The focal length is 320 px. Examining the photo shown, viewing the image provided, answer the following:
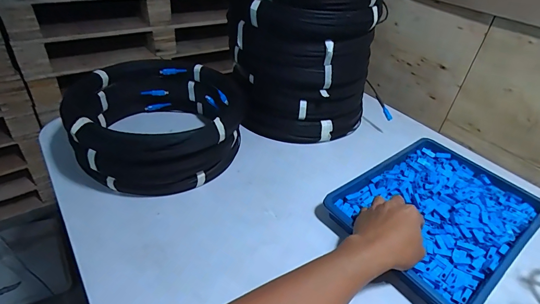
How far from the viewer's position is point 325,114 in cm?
65.5

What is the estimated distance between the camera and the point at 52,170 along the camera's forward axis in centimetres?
55.6

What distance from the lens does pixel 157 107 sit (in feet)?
2.296

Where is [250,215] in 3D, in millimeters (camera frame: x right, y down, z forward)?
(-31, 101, 512)

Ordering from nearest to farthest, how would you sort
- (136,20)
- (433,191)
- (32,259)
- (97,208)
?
1. (97,208)
2. (433,191)
3. (32,259)
4. (136,20)

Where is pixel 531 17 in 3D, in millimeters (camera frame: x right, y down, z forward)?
(523, -269, 647)

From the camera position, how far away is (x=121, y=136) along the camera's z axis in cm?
44.6

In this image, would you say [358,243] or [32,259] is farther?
[32,259]

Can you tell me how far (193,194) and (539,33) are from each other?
74.0cm

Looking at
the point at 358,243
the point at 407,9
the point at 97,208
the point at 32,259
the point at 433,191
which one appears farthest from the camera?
the point at 32,259

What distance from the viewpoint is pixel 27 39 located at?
998 mm

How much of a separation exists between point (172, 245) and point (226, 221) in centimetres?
8.5

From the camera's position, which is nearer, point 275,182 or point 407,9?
point 275,182

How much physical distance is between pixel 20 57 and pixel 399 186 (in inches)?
46.04

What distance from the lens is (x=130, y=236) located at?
45.5cm

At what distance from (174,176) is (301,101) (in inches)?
11.06

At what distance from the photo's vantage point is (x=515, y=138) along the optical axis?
2.410ft

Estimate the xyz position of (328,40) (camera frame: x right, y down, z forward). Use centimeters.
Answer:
(10.0, -19.1, 55.6)

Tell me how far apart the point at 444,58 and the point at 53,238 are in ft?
4.600

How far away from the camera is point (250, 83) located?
2.153 ft

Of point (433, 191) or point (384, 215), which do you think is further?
point (433, 191)

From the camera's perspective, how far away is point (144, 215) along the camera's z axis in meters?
0.484

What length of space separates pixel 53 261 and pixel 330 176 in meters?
1.060
